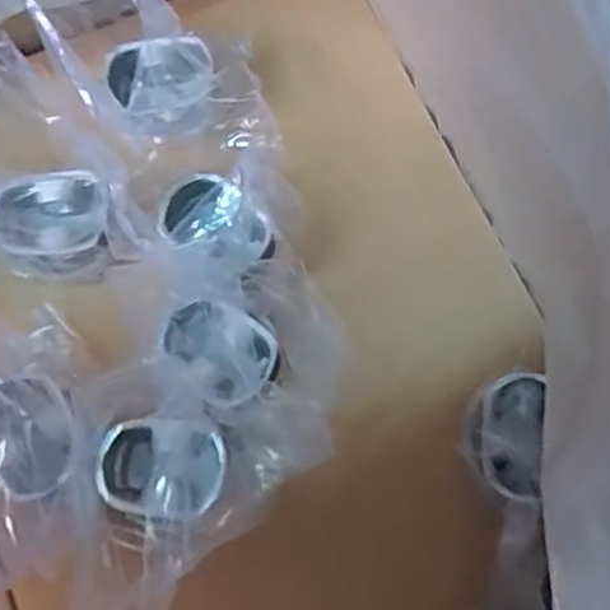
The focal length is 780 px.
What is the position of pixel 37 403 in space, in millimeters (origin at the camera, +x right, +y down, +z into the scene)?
(-160, 58, 484)

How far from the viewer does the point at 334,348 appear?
1.753ft

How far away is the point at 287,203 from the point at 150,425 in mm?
161

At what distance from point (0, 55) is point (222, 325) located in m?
0.215

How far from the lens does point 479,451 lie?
0.469m

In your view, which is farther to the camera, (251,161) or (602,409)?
(251,161)

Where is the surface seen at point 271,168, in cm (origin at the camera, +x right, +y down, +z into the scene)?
(-2.0, -8.4, 47.8)

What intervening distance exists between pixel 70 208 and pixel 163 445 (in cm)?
17.4

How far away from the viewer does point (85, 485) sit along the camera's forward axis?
47.3 centimetres

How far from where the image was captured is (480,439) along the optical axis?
18.48 inches

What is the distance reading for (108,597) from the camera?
1.331 ft

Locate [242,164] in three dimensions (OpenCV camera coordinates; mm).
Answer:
(-38, -86, 475)

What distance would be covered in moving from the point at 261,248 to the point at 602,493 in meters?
0.282

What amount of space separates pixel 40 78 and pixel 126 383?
204mm

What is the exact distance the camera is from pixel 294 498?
0.506 m

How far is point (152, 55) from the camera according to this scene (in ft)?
1.773

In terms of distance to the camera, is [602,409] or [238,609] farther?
[238,609]

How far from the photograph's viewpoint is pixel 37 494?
0.479 meters

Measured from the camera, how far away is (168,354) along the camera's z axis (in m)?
0.493

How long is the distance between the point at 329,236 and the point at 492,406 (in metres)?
0.170
